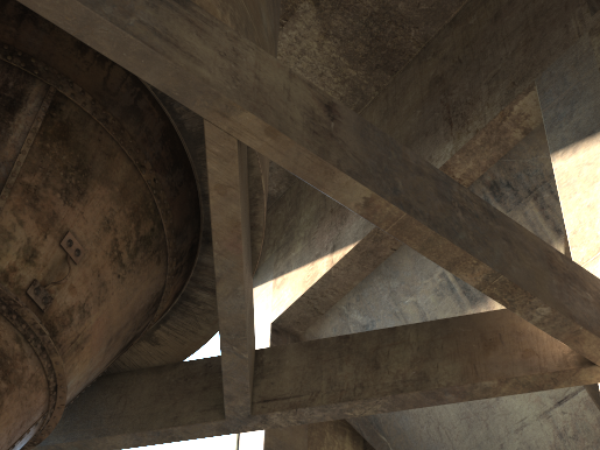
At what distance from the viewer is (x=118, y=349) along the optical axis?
21.6ft

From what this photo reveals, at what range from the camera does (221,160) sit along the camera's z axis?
5.77 meters

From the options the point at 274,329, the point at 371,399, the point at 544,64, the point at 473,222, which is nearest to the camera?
the point at 473,222

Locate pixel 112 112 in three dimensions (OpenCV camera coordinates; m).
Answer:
(-1.08, -0.64, 6.04)

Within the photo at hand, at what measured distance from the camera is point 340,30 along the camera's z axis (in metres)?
12.0

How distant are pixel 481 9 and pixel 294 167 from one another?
20.2ft

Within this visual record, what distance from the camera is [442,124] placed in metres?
10.8

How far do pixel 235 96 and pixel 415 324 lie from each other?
2618 millimetres

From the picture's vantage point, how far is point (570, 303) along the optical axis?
21.8 feet

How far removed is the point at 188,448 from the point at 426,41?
62.3ft

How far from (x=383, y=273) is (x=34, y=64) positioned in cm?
604

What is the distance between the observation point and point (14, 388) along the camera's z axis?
17.8 feet

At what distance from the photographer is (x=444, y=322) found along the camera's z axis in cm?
742

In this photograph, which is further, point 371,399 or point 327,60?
point 327,60

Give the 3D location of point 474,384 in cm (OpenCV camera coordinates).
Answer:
(118, 107, 692)

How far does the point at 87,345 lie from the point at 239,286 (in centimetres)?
101

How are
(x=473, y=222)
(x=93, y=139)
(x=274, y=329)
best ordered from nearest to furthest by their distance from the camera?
1. (x=93, y=139)
2. (x=473, y=222)
3. (x=274, y=329)

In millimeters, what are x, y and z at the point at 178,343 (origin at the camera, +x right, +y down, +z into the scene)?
(-912, 880, 7669)

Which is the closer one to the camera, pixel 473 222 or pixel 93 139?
pixel 93 139

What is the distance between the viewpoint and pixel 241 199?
6.09 m

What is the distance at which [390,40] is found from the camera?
474 inches

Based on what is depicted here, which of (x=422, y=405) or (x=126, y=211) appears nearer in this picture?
(x=126, y=211)

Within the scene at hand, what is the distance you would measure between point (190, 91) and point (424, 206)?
5.19 ft
